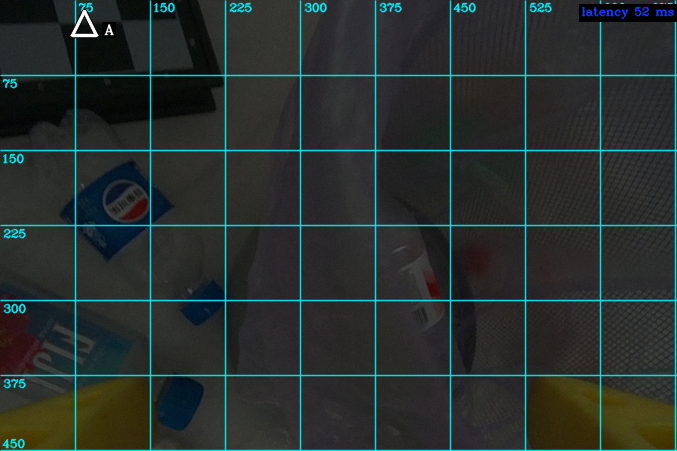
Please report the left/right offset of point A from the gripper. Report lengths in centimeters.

left 17.5

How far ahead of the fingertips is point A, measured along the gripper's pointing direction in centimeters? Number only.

28.1

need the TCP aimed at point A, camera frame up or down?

up

